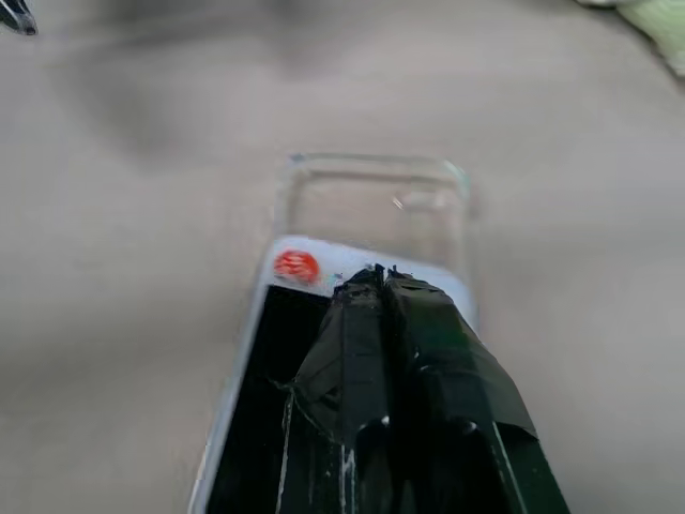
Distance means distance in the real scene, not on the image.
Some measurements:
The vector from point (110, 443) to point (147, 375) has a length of 17 millimeters.
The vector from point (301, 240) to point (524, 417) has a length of 75 millimeters.
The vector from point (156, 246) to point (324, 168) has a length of 56 millimeters.
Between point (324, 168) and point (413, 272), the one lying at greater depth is point (324, 168).
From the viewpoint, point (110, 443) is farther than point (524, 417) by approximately 37 millimeters.
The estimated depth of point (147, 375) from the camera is 103 millimeters.
